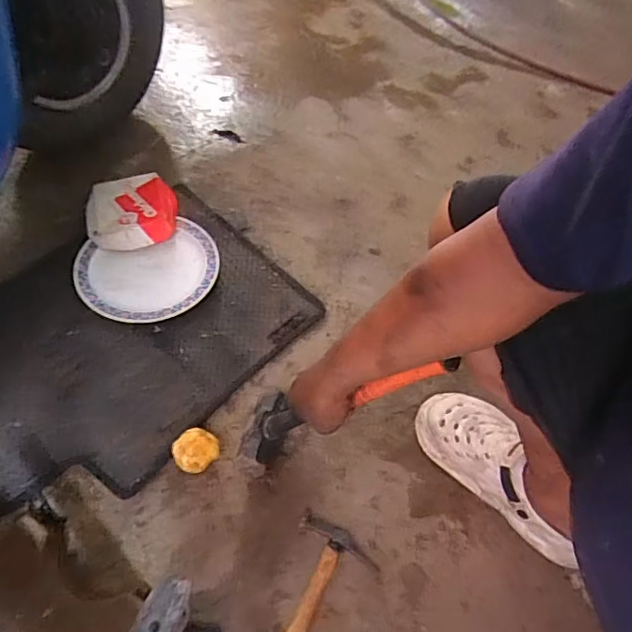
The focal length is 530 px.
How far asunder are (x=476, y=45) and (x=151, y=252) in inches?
46.25

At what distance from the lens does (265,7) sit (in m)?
1.50

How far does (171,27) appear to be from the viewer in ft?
4.63

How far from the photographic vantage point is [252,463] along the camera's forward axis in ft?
2.42

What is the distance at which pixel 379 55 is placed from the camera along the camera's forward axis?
4.704 feet

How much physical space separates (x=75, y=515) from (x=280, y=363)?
371mm

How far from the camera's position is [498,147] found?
1.25 meters

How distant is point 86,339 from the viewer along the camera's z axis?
2.878 ft

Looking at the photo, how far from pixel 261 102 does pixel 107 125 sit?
1.156ft

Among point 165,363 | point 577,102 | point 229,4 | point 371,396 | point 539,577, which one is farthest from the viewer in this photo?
point 229,4

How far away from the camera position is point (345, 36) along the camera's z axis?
146.1 cm

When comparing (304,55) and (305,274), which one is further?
(304,55)

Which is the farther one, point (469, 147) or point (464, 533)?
point (469, 147)

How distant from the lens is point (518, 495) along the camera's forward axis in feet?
2.36

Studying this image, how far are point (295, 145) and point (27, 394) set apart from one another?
0.75 metres

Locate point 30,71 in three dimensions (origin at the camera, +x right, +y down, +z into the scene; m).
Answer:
(-0.506, -0.434, 0.940)

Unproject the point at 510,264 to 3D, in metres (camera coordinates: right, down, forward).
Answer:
(0.154, -0.041, 0.421)

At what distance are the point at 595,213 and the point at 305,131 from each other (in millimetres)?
993

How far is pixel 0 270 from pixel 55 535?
1.759 feet

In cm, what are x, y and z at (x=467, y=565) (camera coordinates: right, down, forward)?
(21.1, 34.7, 73.8)

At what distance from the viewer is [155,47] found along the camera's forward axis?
1136 millimetres

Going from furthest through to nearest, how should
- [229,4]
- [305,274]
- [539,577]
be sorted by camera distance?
[229,4] → [305,274] → [539,577]

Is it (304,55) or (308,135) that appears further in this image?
(304,55)
